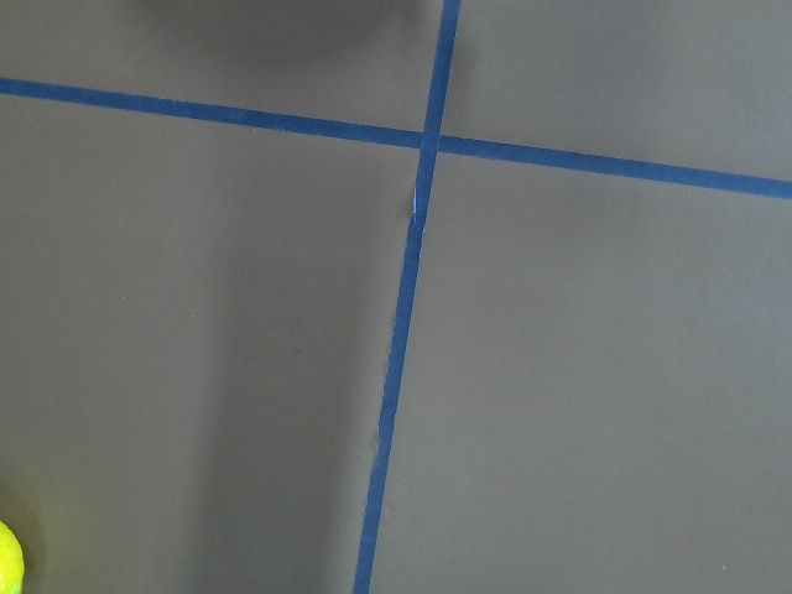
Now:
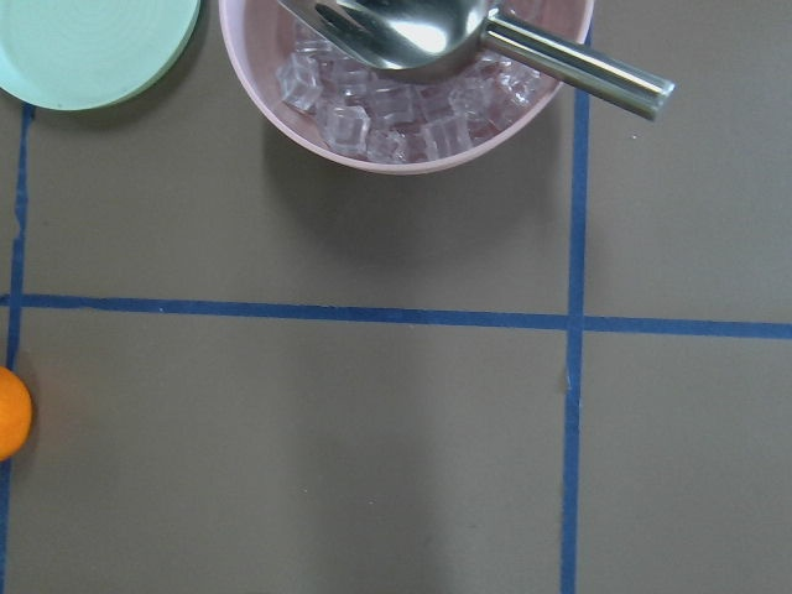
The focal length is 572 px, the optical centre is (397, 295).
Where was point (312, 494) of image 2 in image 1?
[132, 302]
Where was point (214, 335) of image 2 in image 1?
[42, 121]
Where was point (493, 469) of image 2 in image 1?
[324, 292]
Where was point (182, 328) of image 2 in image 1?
[8, 110]
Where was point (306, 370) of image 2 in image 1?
[136, 168]
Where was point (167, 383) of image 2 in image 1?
out of view
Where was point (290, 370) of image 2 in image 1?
[119, 166]
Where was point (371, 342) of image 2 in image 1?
[209, 143]
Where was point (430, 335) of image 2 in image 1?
[273, 142]
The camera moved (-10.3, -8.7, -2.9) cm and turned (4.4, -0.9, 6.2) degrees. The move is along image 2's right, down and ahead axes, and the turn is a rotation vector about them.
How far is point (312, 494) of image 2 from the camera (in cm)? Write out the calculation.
In image 1: (132, 302)
Lens distortion: small
Corrected for the turn = (132, 302) rotated by (-4.4, 0.9, -6.2) degrees = (146, 374)
Disparity in x = 146 - 312 = -166 px
Pixels from centre = 146 - 397 = -251 px
Depth = (focal length · move right - pixels from centre · move ahead) / disparity = (572 · (-10.3) - (-251) · (-2.9)) / (-166) = (-5891.6 - 727.9) / (-166) = -6619.5 / (-166) = 39.9 cm
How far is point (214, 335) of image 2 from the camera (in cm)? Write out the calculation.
In image 1: (42, 121)
Lens distortion: small
Corrected for the turn = (42, 121) rotated by (-4.4, 0.9, -6.2) degrees = (46, 207)
Disparity in x = 46 - 214 = -168 px
Pixels from centre = 46 - 397 = -351 px
Depth = (focal length · move right - pixels from centre · move ahead) / disparity = (572 · (-10.3) - (-351) · (-2.9)) / (-168) = (-5891.6 - 1017.9) / (-168) = -6909.5 / (-168) = 41.1 cm
